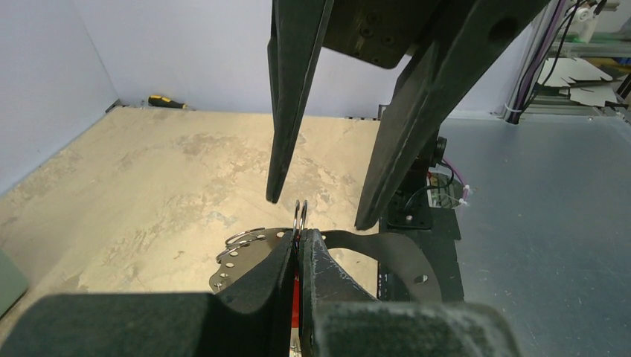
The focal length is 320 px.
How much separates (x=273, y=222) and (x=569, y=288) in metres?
0.435

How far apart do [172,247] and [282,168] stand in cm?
46.0

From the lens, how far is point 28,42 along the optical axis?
65.6 cm

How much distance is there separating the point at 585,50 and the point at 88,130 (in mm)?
1452

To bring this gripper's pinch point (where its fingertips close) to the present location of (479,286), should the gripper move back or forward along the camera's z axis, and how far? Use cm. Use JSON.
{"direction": "forward", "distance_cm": 28.5}

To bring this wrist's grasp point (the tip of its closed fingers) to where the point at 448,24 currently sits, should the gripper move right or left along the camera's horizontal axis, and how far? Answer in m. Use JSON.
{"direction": "right", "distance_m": 0.049}

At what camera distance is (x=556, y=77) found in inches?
33.35

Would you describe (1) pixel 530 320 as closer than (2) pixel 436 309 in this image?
No

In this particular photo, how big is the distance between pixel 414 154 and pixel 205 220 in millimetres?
495

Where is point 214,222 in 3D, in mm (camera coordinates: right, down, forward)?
(-177, 72, 540)

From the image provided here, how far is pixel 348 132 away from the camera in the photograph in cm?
73.5

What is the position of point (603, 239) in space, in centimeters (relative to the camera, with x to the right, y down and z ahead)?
(43.4, 9.2, 48.6)

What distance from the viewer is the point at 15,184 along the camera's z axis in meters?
0.636

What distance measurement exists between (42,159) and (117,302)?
0.884m

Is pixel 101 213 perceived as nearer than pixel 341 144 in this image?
Yes

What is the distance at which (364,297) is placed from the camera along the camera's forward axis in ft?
0.280

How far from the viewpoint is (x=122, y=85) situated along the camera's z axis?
2.893 feet

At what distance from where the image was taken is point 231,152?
69.1cm

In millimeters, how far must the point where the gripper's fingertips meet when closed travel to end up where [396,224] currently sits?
390

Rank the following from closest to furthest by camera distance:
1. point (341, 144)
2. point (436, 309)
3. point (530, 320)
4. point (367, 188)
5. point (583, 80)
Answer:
point (436, 309) < point (367, 188) < point (530, 320) < point (341, 144) < point (583, 80)

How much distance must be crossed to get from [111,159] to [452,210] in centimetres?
69.0

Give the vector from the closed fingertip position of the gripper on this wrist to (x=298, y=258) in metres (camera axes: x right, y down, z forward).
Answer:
(0.000, 0.004, -0.032)

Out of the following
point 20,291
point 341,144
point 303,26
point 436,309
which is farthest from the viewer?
point 341,144

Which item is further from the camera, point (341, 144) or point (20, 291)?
point (341, 144)

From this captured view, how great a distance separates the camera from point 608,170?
0.602 meters

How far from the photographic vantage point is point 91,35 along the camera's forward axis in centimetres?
79.7

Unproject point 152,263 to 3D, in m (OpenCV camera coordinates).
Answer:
(-0.252, 0.127, 0.482)
